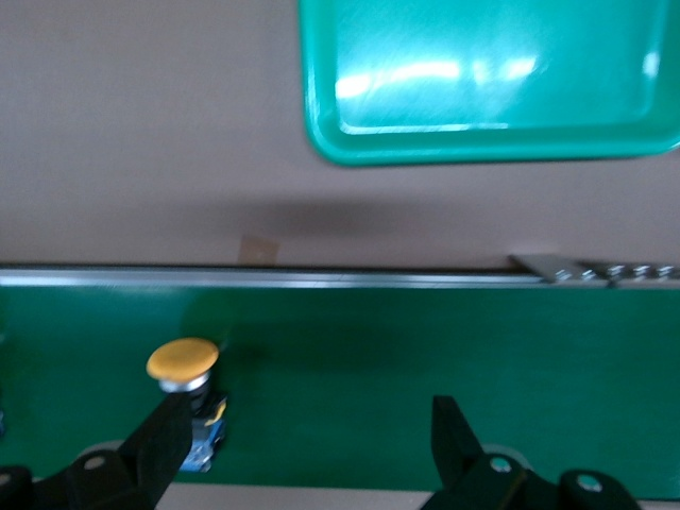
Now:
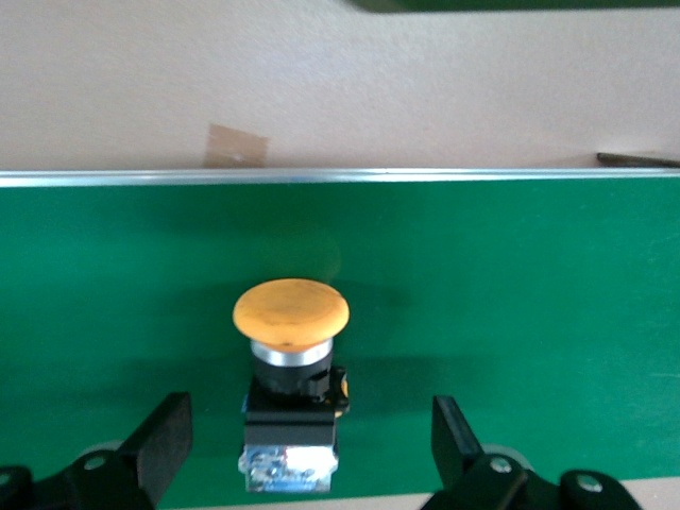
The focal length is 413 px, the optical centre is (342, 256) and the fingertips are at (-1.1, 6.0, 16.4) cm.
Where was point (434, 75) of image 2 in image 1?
[391, 207]
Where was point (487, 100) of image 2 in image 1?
[430, 222]
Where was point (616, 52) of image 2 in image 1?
[516, 190]
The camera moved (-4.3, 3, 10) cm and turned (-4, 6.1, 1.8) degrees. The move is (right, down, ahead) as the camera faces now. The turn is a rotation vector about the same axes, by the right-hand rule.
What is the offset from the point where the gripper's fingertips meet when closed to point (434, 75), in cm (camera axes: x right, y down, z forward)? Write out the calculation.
Match in image 1: (391, 207)
Lens distortion: small
With the camera's turn undone = (391, 207) rotated by (4, -6.1, -1.8) degrees = (345, 177)
Disparity in y = 177 - 75 = 102 px
Pixels from centre = 177 - 256 = -79 px
Depth = (focal length × move down - pixels from centre × move ahead) / disparity = (413 × 3 - (-79) × 10) / 102 = (1239 - (-790)) / 102 = 2029 / 102 = 19.9 cm
Right of the camera = (x - centre x) × depth / focal length = (434 - 342) × 19.9 / 413 = 4.4 cm
Down from the camera = (y - centre y) × depth / focal length = (75 - 256) × 19.9 / 413 = -8.7 cm
From the fingertips = (right, down, depth) - fingertips = (4.4, -8.7, 19.9) - (-1.1, 6.0, 16.4) = (5.5, -14.7, 3.5) cm
Would the fingertips close on that exact spot? no
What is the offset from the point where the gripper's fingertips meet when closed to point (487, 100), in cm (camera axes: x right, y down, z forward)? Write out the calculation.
Match in image 1: (430, 222)
Lens distortion: small
With the camera's turn undone = (430, 222) rotated by (4, -6.1, -1.8) degrees = (384, 191)
Disparity in x = 384 - 487 = -103 px
Pixels from centre = 384 - 342 = 42 px
Depth = (focal length × move right - pixels from centre × move ahead) / disparity = (413 × (-4.3) - 42 × 10) / (-103) = (-1775.9 - 420) / (-103) = -2195.9 / (-103) = 21.3 cm
Right of the camera = (x - centre x) × depth / focal length = (487 - 342) × 21.3 / 413 = 7.5 cm
Down from the camera = (y - centre y) × depth / focal length = (100 - 256) × 21.3 / 413 = -8.0 cm
From the fingertips = (right, down, depth) - fingertips = (7.5, -8.0, 21.3) - (-1.1, 6.0, 16.4) = (8.6, -14.0, 4.9) cm
Would the fingertips close on that exact spot? no
